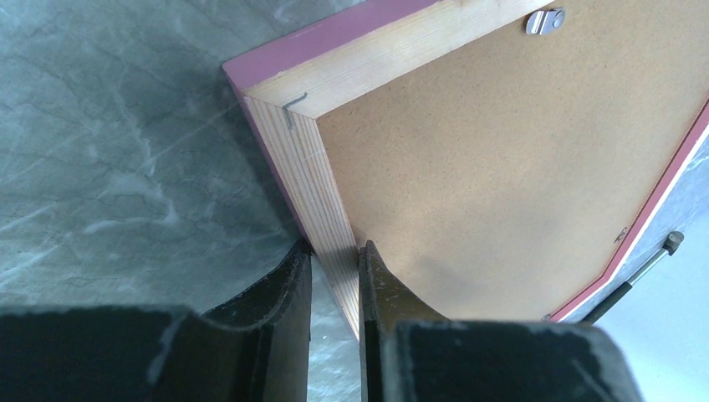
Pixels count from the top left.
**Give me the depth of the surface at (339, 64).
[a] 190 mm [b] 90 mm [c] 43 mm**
[b]

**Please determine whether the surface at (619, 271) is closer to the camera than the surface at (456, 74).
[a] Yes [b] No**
[b]

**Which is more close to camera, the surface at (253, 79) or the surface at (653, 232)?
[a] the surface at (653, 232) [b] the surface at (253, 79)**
[b]

